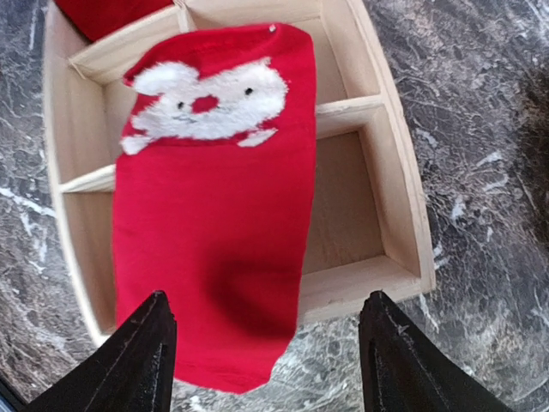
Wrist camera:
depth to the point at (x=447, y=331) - 0.15 m
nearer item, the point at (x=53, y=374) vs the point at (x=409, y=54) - the point at (x=409, y=54)
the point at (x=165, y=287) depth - 0.11 m
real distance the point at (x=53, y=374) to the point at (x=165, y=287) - 0.21 m
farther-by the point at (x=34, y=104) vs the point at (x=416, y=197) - 0.07 m
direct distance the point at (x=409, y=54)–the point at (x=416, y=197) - 0.11 m
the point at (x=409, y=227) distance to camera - 0.11 m
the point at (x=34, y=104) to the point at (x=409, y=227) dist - 0.26 m
